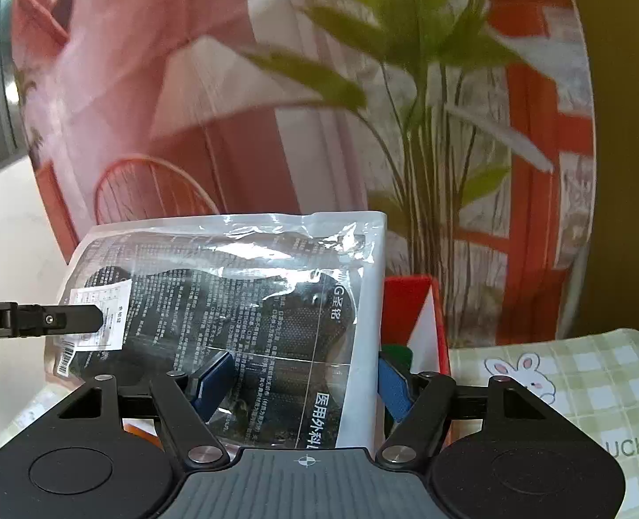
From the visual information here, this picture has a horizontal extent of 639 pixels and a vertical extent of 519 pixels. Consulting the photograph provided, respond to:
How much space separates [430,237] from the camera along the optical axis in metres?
0.429

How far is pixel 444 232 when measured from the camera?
0.418 m

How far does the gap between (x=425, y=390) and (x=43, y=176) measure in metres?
1.043

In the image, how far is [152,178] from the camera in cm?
50.2

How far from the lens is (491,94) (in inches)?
11.95

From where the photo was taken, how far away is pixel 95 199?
60.2 cm

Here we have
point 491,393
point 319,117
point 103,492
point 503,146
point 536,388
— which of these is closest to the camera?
point 103,492

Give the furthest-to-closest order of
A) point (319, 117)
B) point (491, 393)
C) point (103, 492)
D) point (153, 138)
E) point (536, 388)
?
point (153, 138) → point (319, 117) → point (536, 388) → point (491, 393) → point (103, 492)

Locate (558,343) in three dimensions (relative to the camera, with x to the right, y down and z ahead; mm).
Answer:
(319, 105, 341)

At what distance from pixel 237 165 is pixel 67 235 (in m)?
0.668

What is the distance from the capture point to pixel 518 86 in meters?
0.284

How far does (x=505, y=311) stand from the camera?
1.387ft

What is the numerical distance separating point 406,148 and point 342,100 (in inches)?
3.83

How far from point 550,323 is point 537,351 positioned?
0.087 metres

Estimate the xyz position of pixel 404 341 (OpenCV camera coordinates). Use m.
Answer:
(0.090, 0.085, 0.332)

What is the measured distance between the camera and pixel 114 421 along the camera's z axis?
0.182ft

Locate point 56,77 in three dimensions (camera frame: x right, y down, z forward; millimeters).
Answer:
(-609, -447, 497)

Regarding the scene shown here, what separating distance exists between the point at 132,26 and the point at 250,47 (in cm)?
25.7

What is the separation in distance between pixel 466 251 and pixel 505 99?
0.687 feet

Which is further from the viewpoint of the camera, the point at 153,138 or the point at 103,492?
the point at 153,138

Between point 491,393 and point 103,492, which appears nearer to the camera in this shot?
point 103,492

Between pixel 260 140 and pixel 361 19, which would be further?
pixel 260 140

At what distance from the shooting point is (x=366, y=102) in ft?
1.190
